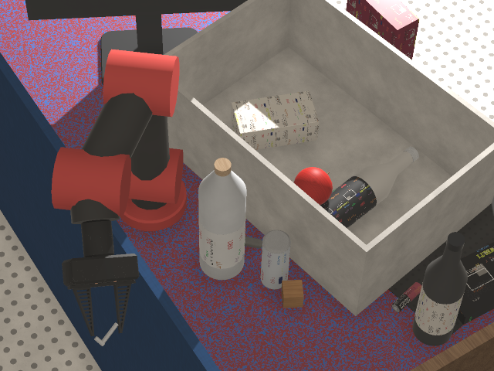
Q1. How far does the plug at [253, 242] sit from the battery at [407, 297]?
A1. Approx. 0.32 metres

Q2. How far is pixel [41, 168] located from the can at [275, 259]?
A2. Approx. 0.60 metres

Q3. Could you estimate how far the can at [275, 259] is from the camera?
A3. Approx. 2.39 metres

